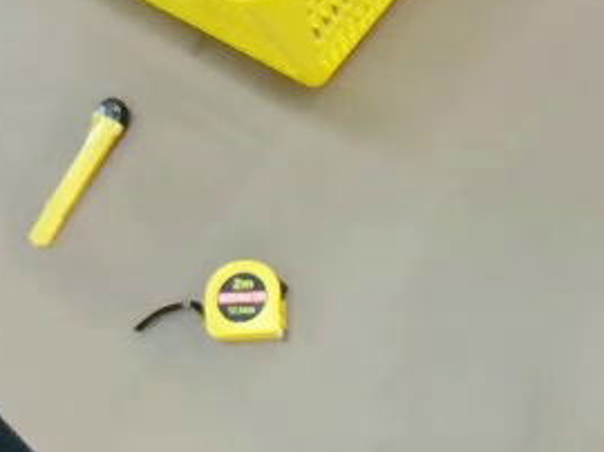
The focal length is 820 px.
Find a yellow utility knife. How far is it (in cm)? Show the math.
Pixel: (74, 175)
Edge pixels: (42, 247), (120, 101)
Size in pixels = √((120 - 42)² + (247 - 101)²) = 166 px
Real size ≈ 14.3 cm
Depth = focal length × real size / size in pixels = 820 × 14.3 / 166 = 70.6 cm
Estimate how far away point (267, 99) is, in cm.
66.6
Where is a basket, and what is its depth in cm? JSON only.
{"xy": [318, 14], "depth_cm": 57.1}
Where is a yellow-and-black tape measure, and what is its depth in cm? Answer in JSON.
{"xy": [242, 298], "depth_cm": 59.1}
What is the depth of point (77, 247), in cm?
66.2
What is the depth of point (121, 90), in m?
0.70
